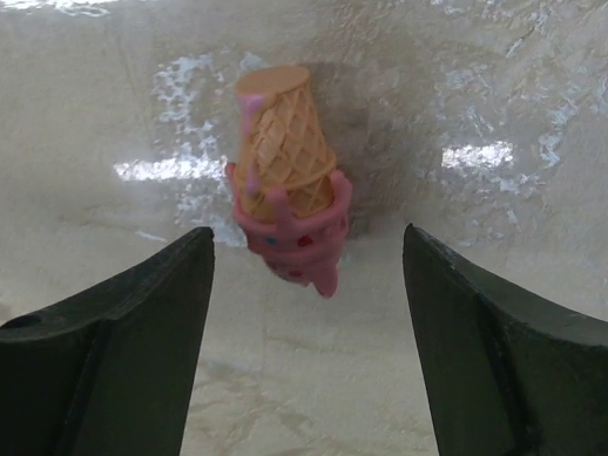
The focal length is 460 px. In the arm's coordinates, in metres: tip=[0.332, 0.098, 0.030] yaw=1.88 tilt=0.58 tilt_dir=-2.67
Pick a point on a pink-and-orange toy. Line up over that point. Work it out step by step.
Pink-and-orange toy: at (292, 195)
Going straight down, the gripper lands at: (306, 237)
Gap right in the image ~ -0.001 m
Gap up in the image ~ 0.019 m
Image right, in the arm's axes = (cos(yaw), sin(yaw)) = (cos(1.88), sin(1.88)) = (-0.304, 0.953)
Image up, in the arm's axes = (-sin(yaw), cos(yaw)) = (-0.953, -0.304)
Move = gap right * image right + gap up * image up = -0.001 * (-0.304, 0.953) + 0.019 * (-0.953, -0.304) = (-0.018, -0.007) m
New position = tip + move = (0.332, 0.098) + (-0.018, -0.007) = (0.314, 0.091) m
Distance to move = sqrt((-0.018)**2 + (-0.007)**2) = 0.019 m
Lined up before moving (within 0.02 m)? 0.019 < 0.02, so yes
